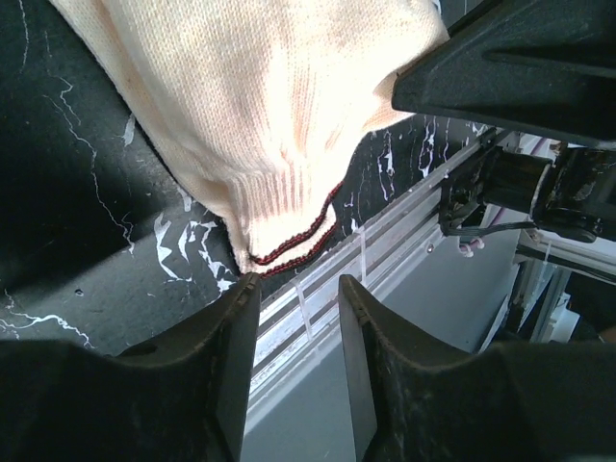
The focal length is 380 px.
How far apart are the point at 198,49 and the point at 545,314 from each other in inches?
53.74

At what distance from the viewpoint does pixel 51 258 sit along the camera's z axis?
136mm

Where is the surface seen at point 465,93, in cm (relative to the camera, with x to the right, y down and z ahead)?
(6.3, -5.4, 14.3)

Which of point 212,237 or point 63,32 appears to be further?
point 212,237

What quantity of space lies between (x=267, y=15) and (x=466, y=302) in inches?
22.40

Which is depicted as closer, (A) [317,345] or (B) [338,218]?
(B) [338,218]

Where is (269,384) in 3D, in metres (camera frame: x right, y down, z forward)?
(-0.022, 0.106, 0.266)

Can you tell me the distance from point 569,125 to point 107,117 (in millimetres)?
167

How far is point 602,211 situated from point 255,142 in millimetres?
352

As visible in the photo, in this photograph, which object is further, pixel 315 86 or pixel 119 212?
pixel 119 212

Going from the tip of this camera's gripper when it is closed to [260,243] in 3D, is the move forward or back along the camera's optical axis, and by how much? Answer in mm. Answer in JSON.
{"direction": "forward", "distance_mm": 30}

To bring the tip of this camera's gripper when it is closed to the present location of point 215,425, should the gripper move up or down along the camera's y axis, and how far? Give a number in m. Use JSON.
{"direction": "down", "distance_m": 0.020}

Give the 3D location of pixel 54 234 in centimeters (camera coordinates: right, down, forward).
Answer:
(-8.9, 0.0, 13.4)

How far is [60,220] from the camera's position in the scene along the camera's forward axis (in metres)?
0.134

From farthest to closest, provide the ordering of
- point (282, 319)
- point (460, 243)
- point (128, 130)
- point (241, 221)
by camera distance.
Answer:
point (460, 243) → point (282, 319) → point (241, 221) → point (128, 130)

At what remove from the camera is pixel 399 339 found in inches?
3.20

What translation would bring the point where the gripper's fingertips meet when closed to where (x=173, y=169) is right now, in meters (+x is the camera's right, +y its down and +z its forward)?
(-0.052, -0.045, 0.006)

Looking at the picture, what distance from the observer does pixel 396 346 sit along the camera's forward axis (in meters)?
0.075

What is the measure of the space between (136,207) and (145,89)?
0.048 m

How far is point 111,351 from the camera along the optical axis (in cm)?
16.7

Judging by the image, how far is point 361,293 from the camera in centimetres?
11.7

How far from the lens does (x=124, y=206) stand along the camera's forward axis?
15.0 cm

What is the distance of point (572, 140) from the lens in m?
0.135

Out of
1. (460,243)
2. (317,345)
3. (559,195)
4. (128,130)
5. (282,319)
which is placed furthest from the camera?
(460,243)

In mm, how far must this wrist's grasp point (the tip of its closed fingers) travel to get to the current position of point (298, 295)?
112

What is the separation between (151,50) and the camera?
11.2 centimetres

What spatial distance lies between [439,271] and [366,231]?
19.4 centimetres
